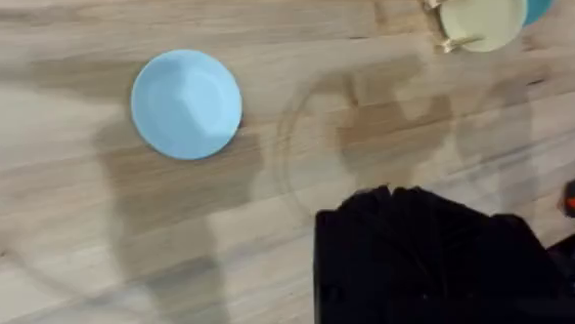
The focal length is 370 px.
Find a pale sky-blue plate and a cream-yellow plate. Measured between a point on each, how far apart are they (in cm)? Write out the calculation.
Pale sky-blue plate: pixel (186, 104), depth: about 40.2 cm
Cream-yellow plate: pixel (482, 12), depth: about 50.5 cm
Offset across the image: about 39.4 cm
Depth offset = 50.5 - 40.2 = 10.3 cm
Straight-line distance = sqrt(offset across the image^2 + depth offset^2) = sqrt(39.4^2 + 10.3^2) = 40.7 cm
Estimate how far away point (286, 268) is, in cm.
49.1
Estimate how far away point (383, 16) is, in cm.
51.3
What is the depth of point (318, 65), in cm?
47.6
